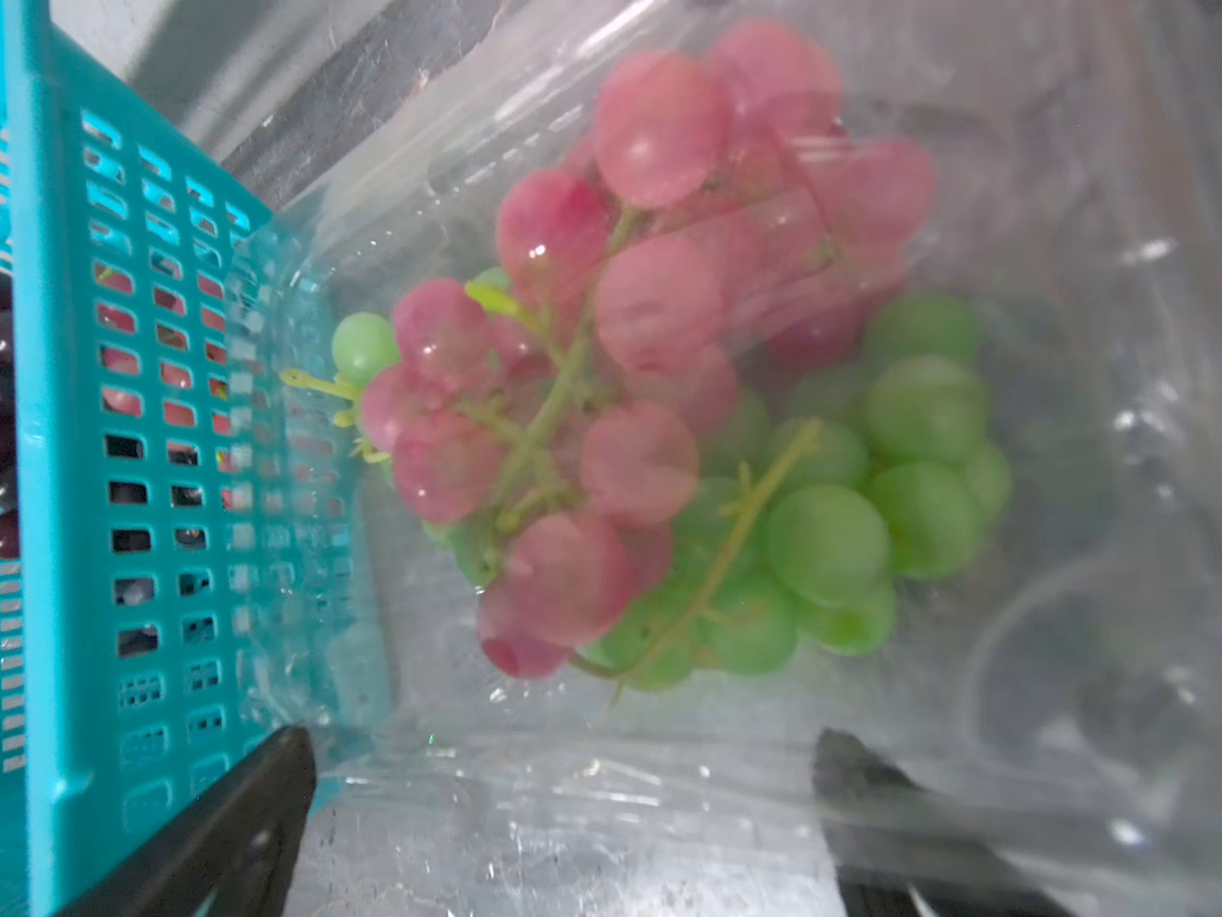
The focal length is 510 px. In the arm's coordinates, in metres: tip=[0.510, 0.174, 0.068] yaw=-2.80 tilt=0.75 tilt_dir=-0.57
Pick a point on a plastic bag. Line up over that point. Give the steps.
Plastic bag: pixel (1049, 568)
Spot straight below the gripper: (674, 674)
Gap right in the picture: about 0.081 m
Gap up in the picture: about 0.031 m
Picture right, in the arm's axes = (cos(yaw), sin(yaw)) = (cos(-2.80), sin(-2.80)) = (-0.942, -0.335)
Picture up, in the arm's axes = (-sin(yaw), cos(yaw)) = (0.335, -0.942)
Move = gap right * picture right + gap up * picture up = 0.081 * (-0.942, -0.335) + 0.031 * (0.335, -0.942) = (-0.066, -0.056) m
New position = tip + move = (0.510, 0.174) + (-0.066, -0.056) = (0.444, 0.118) m
Distance to move = sqrt((-0.066)^2 + (-0.056)^2) = 0.087 m
Lined up already (within 0.02 m)? 0.087 >= 0.02, so no
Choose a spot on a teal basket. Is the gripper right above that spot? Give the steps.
Teal basket: pixel (56, 679)
Spot straight below the gripper: (674, 674)
Gap right in the picture: about -0.078 m
Gap up in the picture: about 0.013 m
Picture right, in the arm's axes = (cos(yaw), sin(yaw)) = (cos(-2.80), sin(-2.80)) = (-0.942, -0.335)
Picture up, in the arm's axes = (-sin(yaw), cos(yaw)) = (0.335, -0.942)
Move = gap right * picture right + gap up * picture up = -0.078 * (-0.942, -0.335) + 0.013 * (0.335, -0.942) = (0.078, 0.014) m
New position = tip + move = (0.510, 0.174) + (0.078, 0.014) = (0.588, 0.188) m
Distance to move = sqrt(0.078^2 + 0.014^2) = 0.079 m
Lined up (within 0.02 m)? 0.079 >= 0.02, so no
